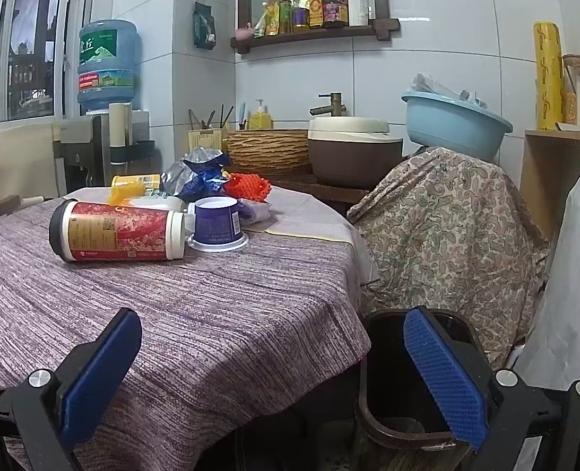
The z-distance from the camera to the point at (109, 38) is 96.4 cm.
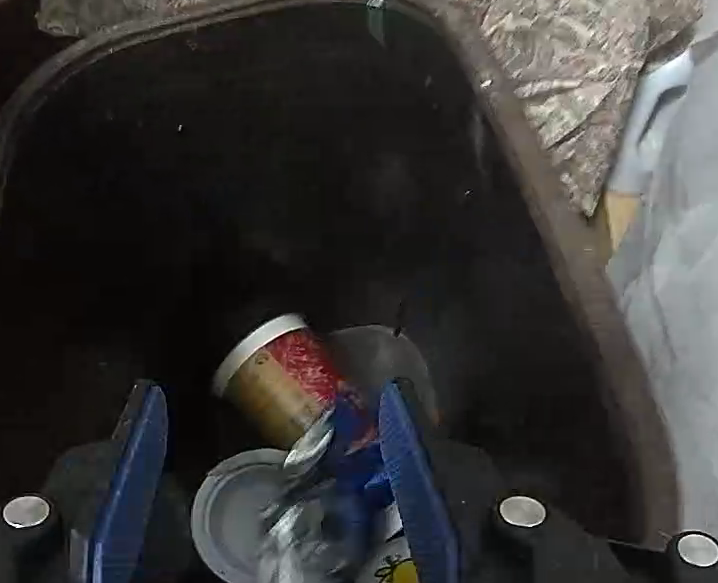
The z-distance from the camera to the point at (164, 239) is 34.5 cm.
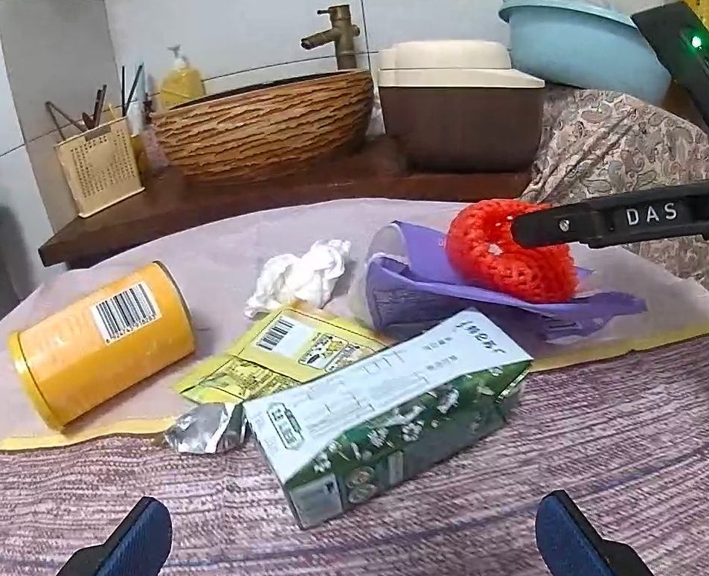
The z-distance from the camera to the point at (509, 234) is 24.0 cm.
